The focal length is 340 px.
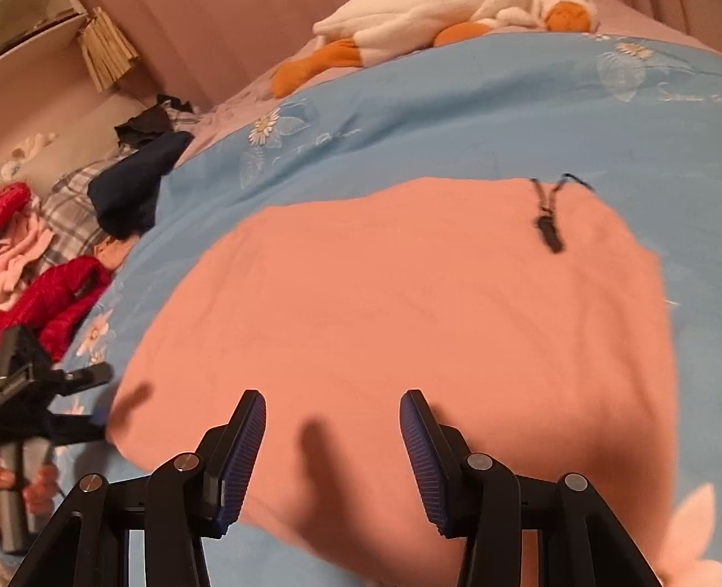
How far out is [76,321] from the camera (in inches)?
20.06

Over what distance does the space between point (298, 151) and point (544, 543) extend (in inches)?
19.55

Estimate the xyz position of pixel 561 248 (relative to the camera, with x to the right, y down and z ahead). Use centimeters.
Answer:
(12.5, -2.9, 18.5)

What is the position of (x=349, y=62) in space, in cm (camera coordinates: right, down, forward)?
(-1.3, -43.2, 53.2)

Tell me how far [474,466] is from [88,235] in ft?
3.352

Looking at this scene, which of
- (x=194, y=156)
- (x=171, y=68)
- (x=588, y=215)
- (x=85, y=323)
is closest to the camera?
(x=588, y=215)

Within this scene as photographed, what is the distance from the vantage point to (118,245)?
0.696 meters

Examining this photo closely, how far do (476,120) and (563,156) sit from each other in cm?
13.7

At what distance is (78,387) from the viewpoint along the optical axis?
0.724ft

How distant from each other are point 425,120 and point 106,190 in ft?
2.375

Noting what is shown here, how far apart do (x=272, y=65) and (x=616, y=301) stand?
1433 mm

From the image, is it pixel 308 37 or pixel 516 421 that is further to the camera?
pixel 308 37

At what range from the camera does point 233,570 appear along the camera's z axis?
0.454 feet

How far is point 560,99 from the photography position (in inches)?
12.58

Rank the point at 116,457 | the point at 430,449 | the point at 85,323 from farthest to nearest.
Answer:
the point at 85,323, the point at 116,457, the point at 430,449

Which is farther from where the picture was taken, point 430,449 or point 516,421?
point 516,421

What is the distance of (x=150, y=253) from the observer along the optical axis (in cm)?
55.3

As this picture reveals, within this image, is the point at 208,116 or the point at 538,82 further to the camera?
the point at 208,116

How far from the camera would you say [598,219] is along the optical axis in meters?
0.190

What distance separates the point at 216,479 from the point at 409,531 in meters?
0.086

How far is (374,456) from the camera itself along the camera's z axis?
13.8cm

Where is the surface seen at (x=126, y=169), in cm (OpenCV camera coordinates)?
(-56.6, -31.8, 65.2)

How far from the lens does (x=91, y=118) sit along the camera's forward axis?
0.995m
